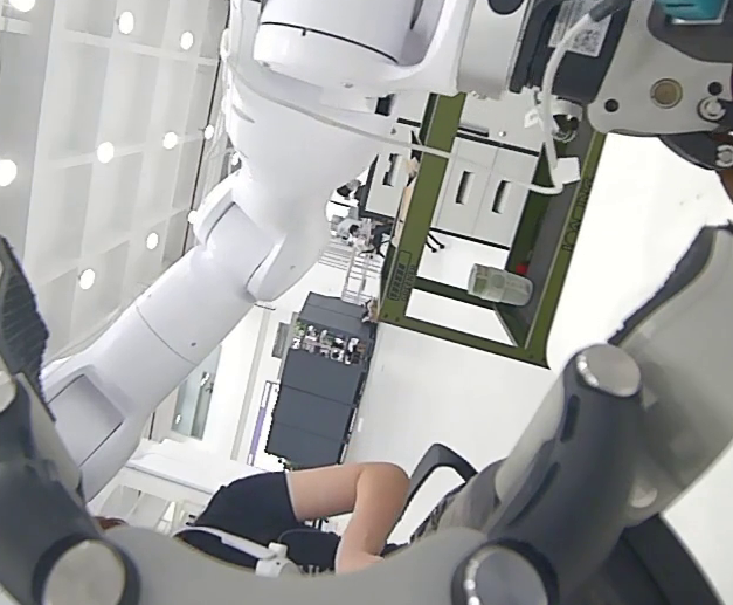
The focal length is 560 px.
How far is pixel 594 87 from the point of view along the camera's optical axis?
0.771ft

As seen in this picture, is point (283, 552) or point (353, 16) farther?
point (283, 552)

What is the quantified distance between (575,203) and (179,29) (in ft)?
19.34

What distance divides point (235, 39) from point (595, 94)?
0.17 metres

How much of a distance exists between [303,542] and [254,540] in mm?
86

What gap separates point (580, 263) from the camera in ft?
2.35

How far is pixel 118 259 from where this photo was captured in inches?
239.18

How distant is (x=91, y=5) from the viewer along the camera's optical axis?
4476mm

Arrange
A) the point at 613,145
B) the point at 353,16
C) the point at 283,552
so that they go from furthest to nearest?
the point at 283,552 > the point at 613,145 > the point at 353,16

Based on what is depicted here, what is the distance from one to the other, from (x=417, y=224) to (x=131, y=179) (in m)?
5.51

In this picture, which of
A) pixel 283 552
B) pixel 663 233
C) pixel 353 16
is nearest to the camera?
pixel 353 16

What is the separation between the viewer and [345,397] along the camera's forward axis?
18.176 ft

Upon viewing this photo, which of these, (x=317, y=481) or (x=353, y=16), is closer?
(x=353, y=16)

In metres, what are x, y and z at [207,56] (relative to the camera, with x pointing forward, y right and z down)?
(6.376, -1.998, -2.978)

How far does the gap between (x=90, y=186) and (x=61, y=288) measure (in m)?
1.05

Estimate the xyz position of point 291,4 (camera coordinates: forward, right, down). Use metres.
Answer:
(0.243, -0.036, -0.139)

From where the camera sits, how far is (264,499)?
1.00m

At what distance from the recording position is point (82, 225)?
533.0 cm

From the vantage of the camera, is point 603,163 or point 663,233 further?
point 603,163

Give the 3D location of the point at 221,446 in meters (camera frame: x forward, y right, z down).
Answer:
(6.202, -1.604, 1.540)

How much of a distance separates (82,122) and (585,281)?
5.35 meters

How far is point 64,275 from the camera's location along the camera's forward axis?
5328 millimetres

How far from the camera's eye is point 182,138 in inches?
253.97
